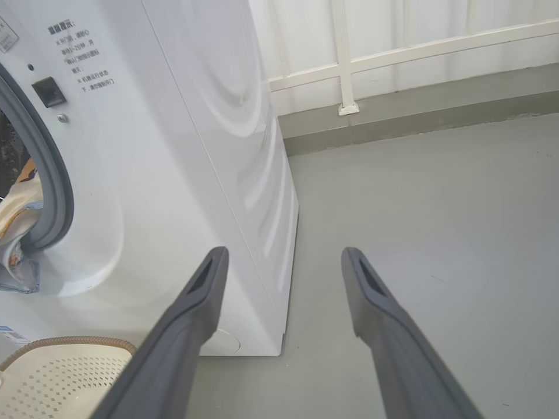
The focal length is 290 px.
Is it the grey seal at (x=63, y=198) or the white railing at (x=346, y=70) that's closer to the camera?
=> the grey seal
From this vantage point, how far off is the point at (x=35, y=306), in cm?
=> 42.8 centimetres
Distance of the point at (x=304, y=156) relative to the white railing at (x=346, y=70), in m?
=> 0.290 metres
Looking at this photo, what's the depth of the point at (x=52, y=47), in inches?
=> 7.3 inches
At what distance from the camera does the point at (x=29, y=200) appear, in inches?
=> 13.0 inches
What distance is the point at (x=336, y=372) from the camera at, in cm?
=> 41.3 centimetres
